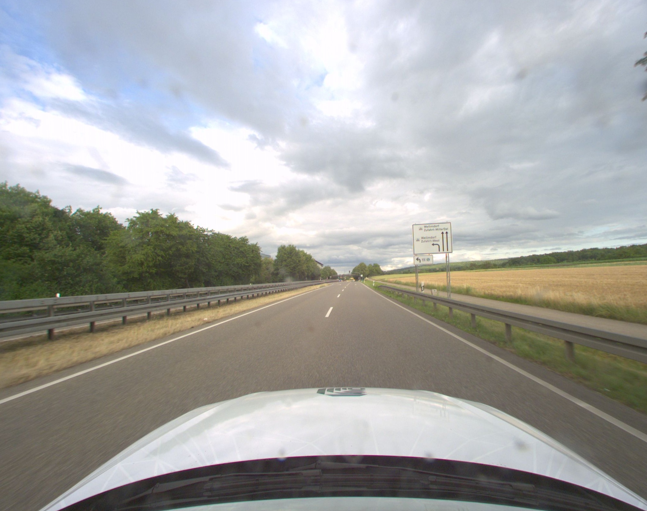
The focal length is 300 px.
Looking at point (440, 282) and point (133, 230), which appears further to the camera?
point (440, 282)

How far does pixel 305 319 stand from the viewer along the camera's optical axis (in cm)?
1074

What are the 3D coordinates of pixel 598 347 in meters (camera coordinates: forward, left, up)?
(4.13, -4.11, -1.35)

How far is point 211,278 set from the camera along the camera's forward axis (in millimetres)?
45957

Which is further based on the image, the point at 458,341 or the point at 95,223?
the point at 95,223

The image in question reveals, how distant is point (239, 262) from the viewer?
170 feet

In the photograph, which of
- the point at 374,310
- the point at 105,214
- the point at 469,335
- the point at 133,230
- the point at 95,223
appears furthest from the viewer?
the point at 105,214

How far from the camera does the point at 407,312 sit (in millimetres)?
12296

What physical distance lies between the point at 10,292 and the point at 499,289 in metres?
36.3

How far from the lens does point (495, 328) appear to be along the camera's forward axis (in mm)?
8278

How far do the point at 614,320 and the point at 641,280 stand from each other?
16863 mm

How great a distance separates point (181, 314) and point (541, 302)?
21.5 metres

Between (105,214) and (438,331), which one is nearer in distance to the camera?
(438,331)

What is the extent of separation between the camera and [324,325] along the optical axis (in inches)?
366

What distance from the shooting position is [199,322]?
33.3ft

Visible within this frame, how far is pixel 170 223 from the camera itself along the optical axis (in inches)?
1267

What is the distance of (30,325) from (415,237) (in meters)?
17.9

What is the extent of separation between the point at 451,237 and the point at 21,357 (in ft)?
63.8

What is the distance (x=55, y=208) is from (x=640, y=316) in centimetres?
5510

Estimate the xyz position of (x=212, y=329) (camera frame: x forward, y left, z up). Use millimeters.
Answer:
(9001, 3327, -2241)

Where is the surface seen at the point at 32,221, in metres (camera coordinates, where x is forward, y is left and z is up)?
(31.59, 29.22, 3.28)

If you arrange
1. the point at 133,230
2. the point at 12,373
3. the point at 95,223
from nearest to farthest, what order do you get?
the point at 12,373 < the point at 133,230 < the point at 95,223

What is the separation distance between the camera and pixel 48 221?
107ft
